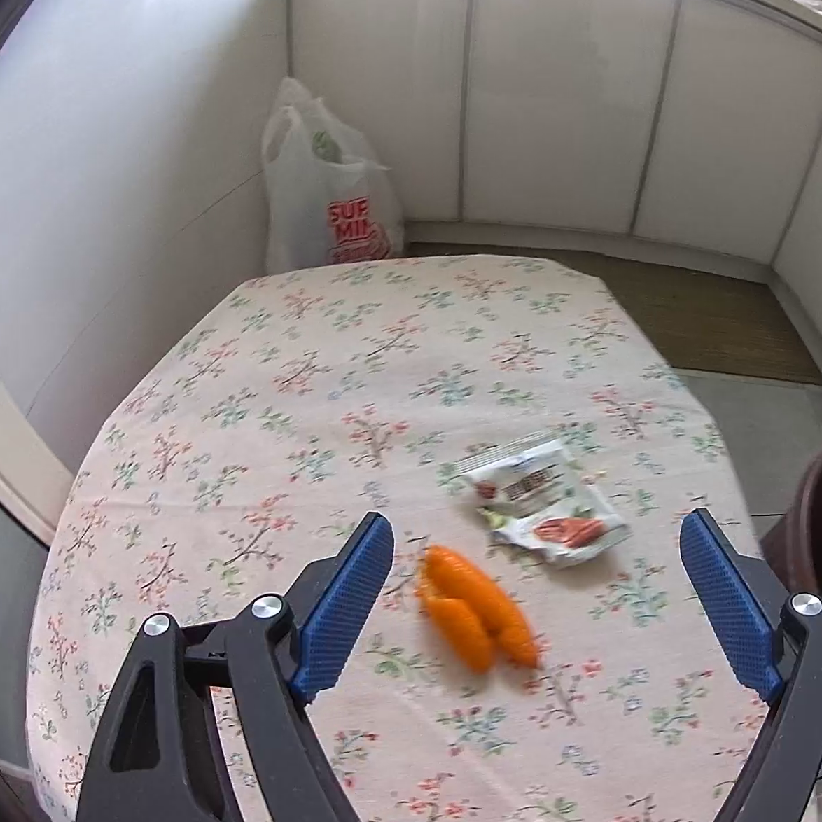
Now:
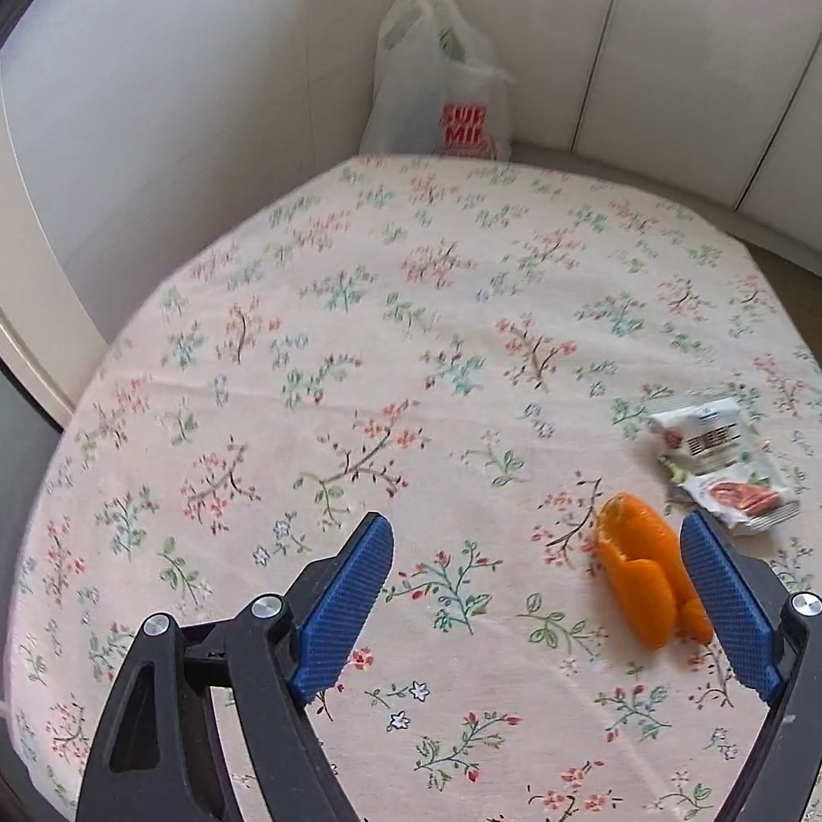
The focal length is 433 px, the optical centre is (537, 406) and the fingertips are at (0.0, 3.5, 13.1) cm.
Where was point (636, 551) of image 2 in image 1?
[446, 592]
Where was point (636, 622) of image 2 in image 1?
[457, 652]
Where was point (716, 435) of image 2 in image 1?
[534, 479]
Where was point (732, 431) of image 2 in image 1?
[552, 471]
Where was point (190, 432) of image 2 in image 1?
[137, 538]
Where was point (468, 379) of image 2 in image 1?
[322, 469]
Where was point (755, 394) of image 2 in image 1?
[590, 428]
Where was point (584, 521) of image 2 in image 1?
[414, 572]
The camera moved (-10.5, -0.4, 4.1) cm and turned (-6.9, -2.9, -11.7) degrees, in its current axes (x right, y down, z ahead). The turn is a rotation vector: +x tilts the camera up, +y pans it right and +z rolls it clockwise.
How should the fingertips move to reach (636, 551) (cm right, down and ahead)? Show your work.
In image 1: (446, 592)
Lens distortion: too large to triangulate
Depth ≈ 19.9 cm
Right of the camera ≈ 4.8 cm
Down from the camera ≈ 7.1 cm
From the fingertips = (right, down, depth) - fingertips = (4.8, 7.1, 19.9) - (0.0, 3.5, 13.1) = (4.8, 3.6, 6.8) cm
If I closed now, would that point be between the fingertips? no
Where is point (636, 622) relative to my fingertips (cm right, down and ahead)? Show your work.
In image 1: (457, 652)
Lens distortion: too large to triangulate
Depth ≈ 18.7 cm
Right of the camera ≈ 4.8 cm
Down from the camera ≈ 10.4 cm
From the fingertips = (right, down, depth) - fingertips = (4.8, 10.4, 18.7) - (0.0, 3.5, 13.1) = (4.8, 6.9, 5.6) cm
If I closed now, would that point be between the fingertips? no
